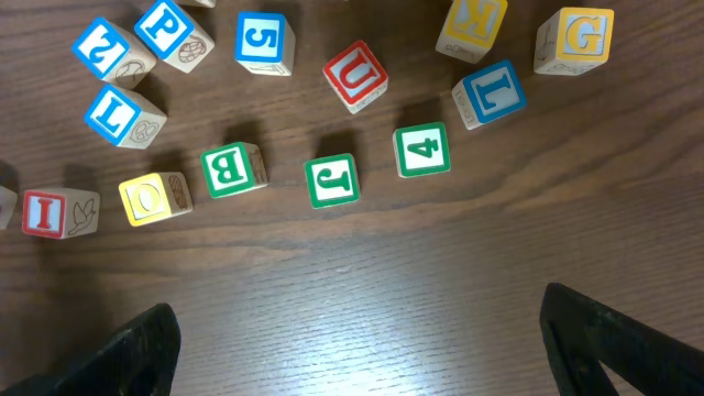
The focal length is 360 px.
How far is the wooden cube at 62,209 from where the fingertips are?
9.3 inches.

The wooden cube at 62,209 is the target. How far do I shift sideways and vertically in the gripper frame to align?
Left 7.5 inches, then down 1.3 inches.

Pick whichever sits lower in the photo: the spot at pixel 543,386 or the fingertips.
The spot at pixel 543,386.

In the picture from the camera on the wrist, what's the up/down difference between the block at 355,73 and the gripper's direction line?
Up 1.9 inches.

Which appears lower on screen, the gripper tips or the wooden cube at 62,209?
The gripper tips.

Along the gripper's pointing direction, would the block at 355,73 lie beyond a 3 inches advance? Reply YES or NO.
YES.

